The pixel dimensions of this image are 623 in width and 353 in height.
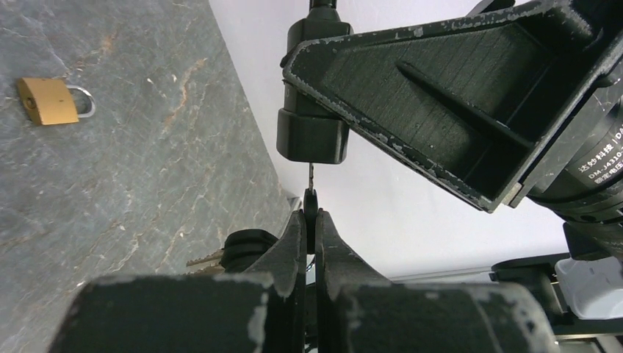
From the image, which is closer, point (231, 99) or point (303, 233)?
point (303, 233)

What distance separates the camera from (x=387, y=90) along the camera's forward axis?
10.3 cm

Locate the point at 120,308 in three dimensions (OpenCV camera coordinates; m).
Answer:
(-0.020, 0.013, 0.032)

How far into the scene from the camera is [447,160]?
11.0 centimetres

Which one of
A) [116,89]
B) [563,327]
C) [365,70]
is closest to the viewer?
[365,70]

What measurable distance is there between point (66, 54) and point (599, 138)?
1.262 feet

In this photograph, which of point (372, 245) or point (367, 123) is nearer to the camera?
point (367, 123)

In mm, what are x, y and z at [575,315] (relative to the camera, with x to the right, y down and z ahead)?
(292, 155, 356)

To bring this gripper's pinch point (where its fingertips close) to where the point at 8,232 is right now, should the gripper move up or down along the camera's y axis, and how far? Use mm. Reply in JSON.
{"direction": "down", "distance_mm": 20}

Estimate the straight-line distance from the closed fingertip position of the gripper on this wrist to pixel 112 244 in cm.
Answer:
23.7

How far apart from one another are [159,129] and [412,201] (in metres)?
0.530

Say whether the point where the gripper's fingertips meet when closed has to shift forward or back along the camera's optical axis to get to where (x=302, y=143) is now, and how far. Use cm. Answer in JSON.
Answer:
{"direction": "back", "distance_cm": 3.8}

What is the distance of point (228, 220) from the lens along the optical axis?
0.470 metres

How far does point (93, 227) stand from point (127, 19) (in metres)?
0.242

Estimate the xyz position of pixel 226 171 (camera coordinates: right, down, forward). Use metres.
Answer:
(-0.139, -0.010, 0.490)

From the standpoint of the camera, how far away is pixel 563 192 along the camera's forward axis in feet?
0.467

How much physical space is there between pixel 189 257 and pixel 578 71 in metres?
0.388

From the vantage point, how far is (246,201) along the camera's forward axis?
53.0cm

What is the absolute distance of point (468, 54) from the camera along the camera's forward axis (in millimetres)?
103

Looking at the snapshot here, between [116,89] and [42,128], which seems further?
[116,89]

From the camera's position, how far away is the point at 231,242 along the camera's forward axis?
0.504 feet

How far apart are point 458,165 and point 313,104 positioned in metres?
0.054

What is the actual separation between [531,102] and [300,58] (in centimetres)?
7.8

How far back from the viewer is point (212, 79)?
1.661ft

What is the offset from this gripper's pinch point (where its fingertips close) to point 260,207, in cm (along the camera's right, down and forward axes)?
(-9.9, 3.5, 42.1)

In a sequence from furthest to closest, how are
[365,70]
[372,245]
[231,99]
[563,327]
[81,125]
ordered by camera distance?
[372,245], [231,99], [563,327], [81,125], [365,70]

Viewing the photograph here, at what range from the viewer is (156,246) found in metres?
0.336
